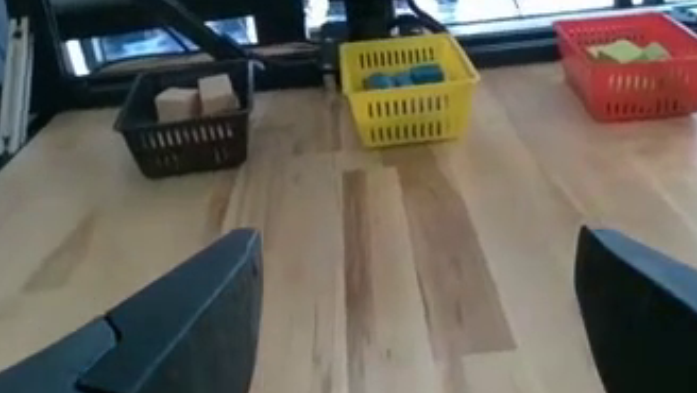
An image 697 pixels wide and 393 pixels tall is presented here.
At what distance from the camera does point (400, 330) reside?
394 mm

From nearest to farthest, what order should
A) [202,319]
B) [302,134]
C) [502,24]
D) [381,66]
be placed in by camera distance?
[202,319], [302,134], [381,66], [502,24]

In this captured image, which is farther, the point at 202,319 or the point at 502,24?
the point at 502,24

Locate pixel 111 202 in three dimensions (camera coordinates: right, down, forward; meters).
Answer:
(-0.191, 0.004, 0.562)

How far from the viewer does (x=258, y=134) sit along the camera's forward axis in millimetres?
654

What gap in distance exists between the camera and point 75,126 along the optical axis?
72.5 cm

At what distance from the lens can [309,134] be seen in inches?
25.28

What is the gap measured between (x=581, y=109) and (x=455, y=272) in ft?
0.933

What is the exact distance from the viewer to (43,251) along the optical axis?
50.5cm

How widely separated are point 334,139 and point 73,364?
57.0 centimetres

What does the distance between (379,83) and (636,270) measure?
59.2cm

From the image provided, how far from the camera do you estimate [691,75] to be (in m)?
0.571

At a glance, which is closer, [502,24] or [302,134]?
[302,134]

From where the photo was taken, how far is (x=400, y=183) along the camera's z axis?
54.5 cm

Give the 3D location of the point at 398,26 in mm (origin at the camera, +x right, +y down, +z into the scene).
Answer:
(56, -191, 761)

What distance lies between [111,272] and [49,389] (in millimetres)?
432

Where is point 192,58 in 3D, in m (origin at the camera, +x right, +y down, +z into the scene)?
(-0.199, -0.178, 0.874)

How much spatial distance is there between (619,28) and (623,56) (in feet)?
0.289

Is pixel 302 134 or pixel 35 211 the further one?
pixel 302 134

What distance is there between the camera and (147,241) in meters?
0.503

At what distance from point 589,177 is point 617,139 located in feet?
0.252

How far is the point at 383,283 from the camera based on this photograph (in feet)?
1.419

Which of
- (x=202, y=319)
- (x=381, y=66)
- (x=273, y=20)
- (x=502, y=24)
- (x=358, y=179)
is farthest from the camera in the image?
(x=273, y=20)
